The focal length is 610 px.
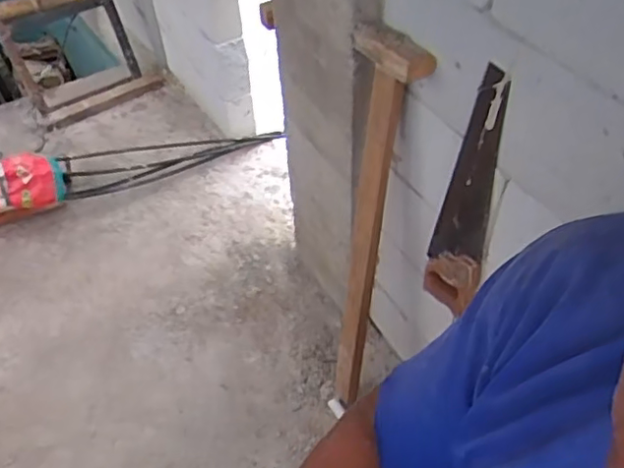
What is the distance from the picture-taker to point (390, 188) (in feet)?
3.93

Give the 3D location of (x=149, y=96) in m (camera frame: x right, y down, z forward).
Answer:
(-0.618, -0.521, 2.335)

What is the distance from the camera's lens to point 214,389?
5.183 ft

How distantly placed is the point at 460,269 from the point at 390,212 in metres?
0.23

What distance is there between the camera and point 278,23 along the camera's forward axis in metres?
1.19

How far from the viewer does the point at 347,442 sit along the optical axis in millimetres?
435

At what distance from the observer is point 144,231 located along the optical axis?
6.296 feet

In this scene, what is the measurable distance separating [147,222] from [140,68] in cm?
78.0

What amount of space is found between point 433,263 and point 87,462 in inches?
37.46

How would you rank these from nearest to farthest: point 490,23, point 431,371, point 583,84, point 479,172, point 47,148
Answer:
point 431,371 < point 583,84 < point 490,23 < point 479,172 < point 47,148

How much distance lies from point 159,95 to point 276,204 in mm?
727

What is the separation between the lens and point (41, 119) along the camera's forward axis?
225.1 centimetres

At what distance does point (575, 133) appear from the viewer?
0.73 meters

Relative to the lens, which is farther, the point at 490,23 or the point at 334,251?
the point at 334,251

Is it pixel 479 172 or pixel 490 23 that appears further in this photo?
pixel 479 172

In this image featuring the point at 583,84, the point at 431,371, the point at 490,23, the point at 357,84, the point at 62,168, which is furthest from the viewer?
the point at 62,168

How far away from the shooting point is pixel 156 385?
1.56 meters

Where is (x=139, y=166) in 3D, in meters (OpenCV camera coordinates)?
(-0.563, -0.220, 2.006)

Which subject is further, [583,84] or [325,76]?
[325,76]

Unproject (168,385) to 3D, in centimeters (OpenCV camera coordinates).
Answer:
(-36.6, 38.8, 157.0)

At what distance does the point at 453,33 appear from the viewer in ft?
2.75

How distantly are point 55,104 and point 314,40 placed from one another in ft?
5.04

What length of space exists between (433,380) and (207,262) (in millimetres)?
1500
